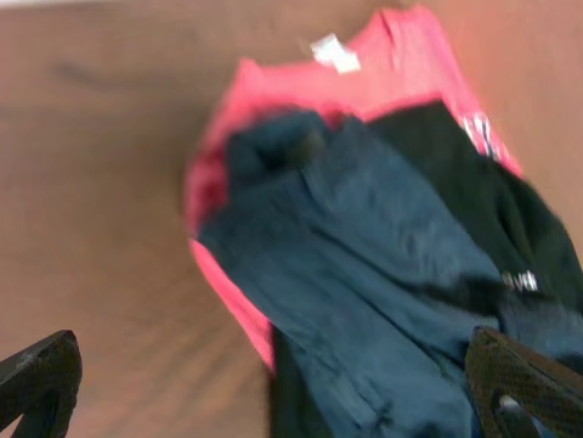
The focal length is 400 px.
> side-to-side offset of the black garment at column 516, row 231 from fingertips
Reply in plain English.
Maybe 9.1 in to the right.
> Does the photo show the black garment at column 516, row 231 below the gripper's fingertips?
No.
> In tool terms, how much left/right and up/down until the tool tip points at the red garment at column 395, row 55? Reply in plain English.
Go 5.1 in to the right and 2.2 in up.
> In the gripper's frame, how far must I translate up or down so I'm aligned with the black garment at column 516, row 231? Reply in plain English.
In gripper coordinates, the vertical correction needed to align with the black garment at column 516, row 231 is 3.7 in down.
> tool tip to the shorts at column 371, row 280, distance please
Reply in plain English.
roughly 8.1 in
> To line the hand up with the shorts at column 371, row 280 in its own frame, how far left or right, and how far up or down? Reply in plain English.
In the gripper frame, pointing the fingers straight at the shorts at column 371, row 280 calls for a shift of 2.9 in to the right and 3.5 in down.
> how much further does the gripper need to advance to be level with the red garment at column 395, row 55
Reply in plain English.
That'd be 14.8 in.
